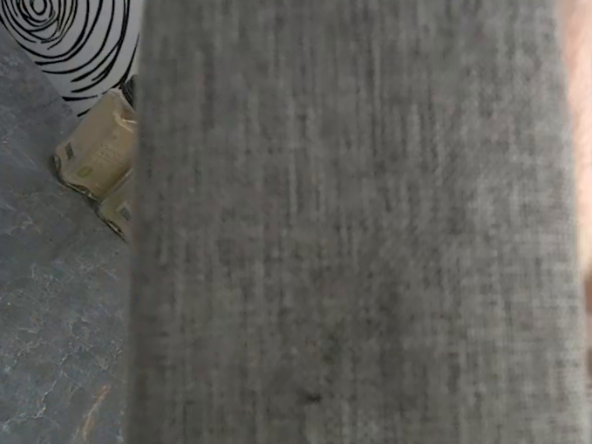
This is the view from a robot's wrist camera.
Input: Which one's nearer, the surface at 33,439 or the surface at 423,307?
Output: The surface at 423,307.
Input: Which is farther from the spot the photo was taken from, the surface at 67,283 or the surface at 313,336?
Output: The surface at 67,283.
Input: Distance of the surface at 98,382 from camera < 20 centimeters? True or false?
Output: False.
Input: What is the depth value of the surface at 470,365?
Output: Roughly 6.5 centimeters.
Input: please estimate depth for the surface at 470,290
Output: Roughly 6.6 centimeters.
